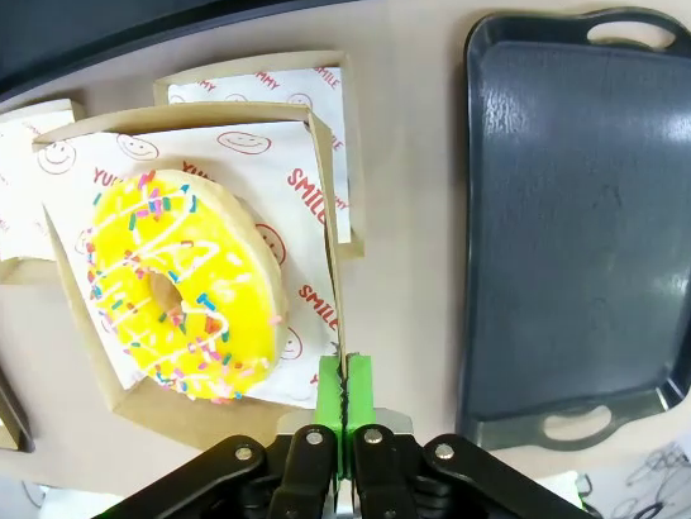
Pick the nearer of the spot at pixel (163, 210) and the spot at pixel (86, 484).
spot at pixel (163, 210)

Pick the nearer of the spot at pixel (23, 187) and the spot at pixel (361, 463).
spot at pixel (361, 463)

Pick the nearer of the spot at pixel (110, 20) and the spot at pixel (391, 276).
spot at pixel (110, 20)

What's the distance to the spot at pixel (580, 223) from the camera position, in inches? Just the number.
13.4

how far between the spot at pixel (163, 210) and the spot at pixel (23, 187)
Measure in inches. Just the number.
11.4

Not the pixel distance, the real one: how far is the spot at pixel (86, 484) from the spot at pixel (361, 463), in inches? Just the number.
23.2

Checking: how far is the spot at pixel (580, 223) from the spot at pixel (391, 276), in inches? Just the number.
6.4

